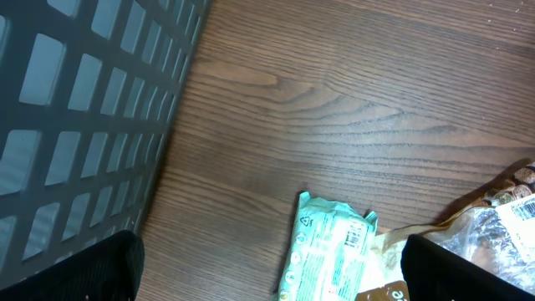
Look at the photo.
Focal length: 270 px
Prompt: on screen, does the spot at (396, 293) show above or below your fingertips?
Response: below

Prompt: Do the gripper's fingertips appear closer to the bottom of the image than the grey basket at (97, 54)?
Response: yes

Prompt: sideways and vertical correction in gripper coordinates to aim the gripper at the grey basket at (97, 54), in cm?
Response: 8.2 cm left and 5.7 cm up

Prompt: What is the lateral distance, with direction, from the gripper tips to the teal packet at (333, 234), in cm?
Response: 6.2 cm right

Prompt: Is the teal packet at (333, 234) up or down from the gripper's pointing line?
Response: down

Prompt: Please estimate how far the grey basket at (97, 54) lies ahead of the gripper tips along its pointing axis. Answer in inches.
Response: 2.6 in

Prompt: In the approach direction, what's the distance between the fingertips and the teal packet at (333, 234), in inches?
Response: 4.9 in

